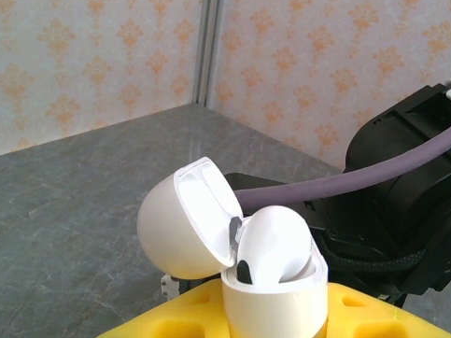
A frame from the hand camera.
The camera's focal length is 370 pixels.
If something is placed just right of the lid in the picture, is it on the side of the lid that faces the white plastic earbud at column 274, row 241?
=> Yes
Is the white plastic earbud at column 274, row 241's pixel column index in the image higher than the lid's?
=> Yes
